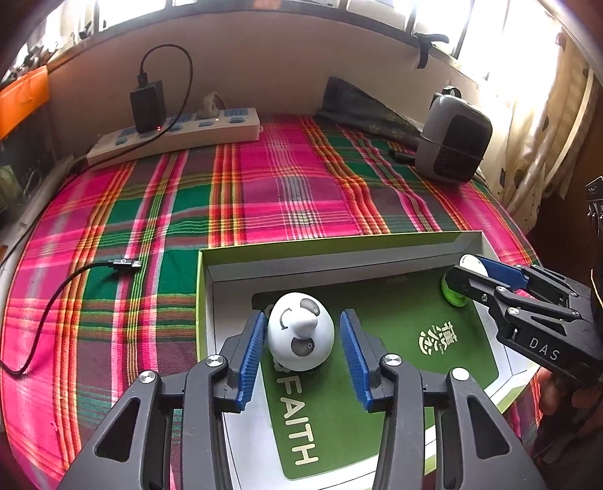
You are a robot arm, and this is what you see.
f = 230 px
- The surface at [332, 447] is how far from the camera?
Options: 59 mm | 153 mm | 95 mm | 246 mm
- 95 mm
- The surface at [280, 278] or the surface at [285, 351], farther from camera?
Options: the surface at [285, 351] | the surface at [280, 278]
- the surface at [280, 278]
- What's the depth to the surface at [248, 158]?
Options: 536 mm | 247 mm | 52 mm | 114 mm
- 247 mm
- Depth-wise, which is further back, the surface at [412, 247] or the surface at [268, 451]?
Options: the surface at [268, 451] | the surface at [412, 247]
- the surface at [412, 247]
